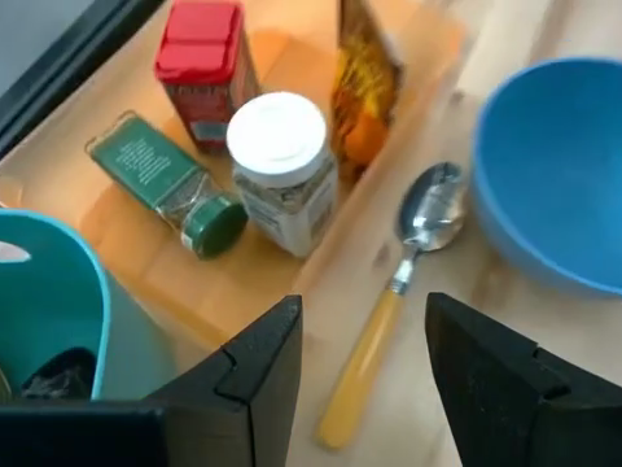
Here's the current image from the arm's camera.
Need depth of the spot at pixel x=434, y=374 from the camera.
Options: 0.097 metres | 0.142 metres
0.097 metres
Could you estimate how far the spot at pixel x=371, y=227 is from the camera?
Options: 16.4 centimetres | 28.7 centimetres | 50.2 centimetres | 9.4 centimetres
28.7 centimetres
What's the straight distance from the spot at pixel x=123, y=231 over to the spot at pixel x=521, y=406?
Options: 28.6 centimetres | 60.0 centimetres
28.6 centimetres
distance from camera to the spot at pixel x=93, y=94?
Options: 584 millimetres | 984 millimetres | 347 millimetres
347 millimetres
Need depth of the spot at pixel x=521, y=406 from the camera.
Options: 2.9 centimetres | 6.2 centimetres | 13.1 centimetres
6.2 centimetres
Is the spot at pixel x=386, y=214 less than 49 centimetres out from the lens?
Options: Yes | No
Yes
